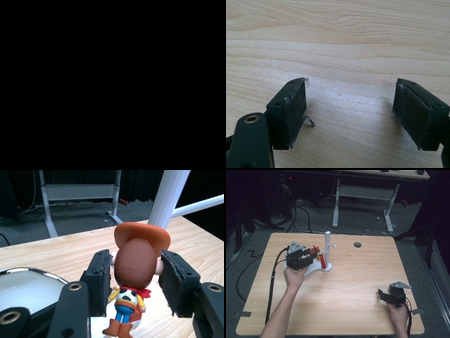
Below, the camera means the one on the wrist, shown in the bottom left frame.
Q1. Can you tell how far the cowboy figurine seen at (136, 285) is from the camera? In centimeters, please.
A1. That's 8.7 cm.

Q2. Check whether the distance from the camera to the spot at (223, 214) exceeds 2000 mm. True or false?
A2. False

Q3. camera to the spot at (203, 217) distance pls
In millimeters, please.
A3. Depth: 930 mm.

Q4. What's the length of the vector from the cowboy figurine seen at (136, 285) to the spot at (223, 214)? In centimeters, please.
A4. Around 100.5 cm, point to point.

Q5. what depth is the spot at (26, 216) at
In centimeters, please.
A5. Somewhere near 170.5 cm.

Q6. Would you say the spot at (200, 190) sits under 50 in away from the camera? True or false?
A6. True

